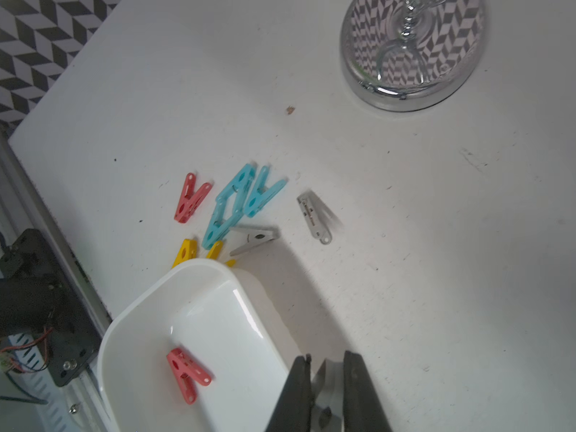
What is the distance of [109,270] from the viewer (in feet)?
1.064

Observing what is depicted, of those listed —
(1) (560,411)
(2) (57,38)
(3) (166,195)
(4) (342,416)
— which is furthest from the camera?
(2) (57,38)

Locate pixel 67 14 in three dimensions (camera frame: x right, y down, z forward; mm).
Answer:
(-330, -282, 399)

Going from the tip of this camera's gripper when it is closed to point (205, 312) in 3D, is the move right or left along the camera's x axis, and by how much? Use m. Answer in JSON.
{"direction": "left", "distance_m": 0.104}

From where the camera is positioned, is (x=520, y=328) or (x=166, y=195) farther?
(x=166, y=195)

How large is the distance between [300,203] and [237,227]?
7.7 cm

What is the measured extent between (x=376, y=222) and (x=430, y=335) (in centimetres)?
11.2

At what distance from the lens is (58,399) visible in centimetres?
31.8

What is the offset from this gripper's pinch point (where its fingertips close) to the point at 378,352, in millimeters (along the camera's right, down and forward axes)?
(77, 72, 135)

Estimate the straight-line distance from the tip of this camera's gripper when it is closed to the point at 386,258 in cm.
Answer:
17.0

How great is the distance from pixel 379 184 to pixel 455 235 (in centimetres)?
8.5

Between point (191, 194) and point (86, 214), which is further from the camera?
point (86, 214)

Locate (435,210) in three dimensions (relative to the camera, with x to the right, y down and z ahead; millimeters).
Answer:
(148, -5, 232)

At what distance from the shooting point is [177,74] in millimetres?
337

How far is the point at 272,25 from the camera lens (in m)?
0.309

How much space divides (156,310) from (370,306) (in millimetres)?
222

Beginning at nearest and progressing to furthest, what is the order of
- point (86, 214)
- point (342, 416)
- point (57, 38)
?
point (342, 416)
point (86, 214)
point (57, 38)

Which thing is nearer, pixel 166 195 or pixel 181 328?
pixel 181 328

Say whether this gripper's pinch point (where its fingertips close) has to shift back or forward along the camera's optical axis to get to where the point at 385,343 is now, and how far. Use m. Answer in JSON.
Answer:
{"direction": "forward", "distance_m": 0.135}

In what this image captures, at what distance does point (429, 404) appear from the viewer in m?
0.211

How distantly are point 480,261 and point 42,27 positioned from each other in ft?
2.111

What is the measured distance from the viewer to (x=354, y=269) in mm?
244

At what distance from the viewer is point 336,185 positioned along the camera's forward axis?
0.855 feet

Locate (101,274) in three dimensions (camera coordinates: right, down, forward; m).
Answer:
(-0.237, 0.070, 0.327)

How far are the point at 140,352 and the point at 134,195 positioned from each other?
0.177 metres

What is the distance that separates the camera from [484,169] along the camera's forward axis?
0.225m

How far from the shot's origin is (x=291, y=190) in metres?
0.272
